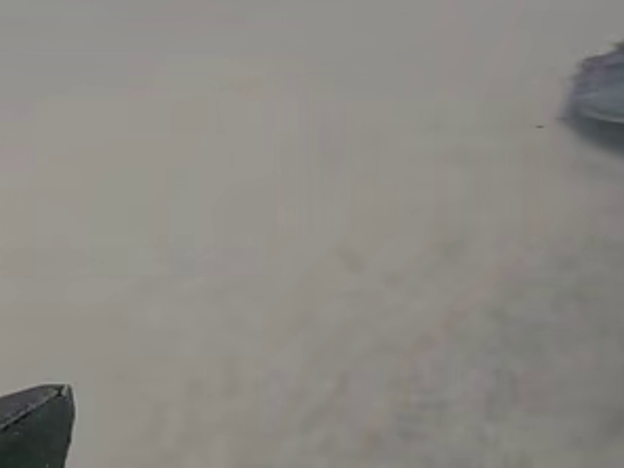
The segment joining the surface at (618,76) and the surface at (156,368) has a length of 5.3 in.
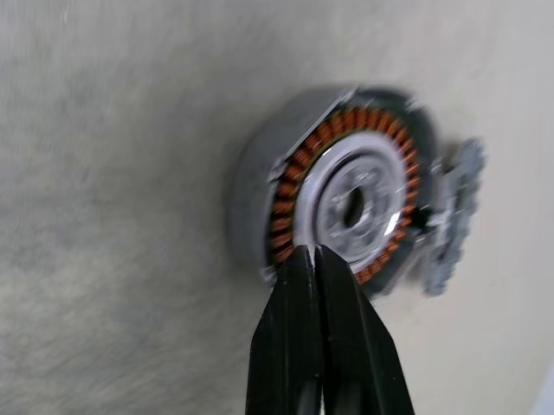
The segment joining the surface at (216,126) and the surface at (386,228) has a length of 3.0 in.
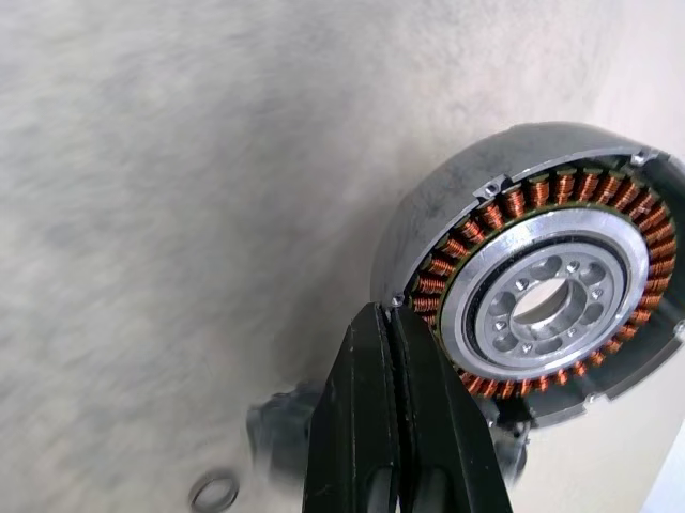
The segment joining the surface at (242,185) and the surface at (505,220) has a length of 2.9 in.
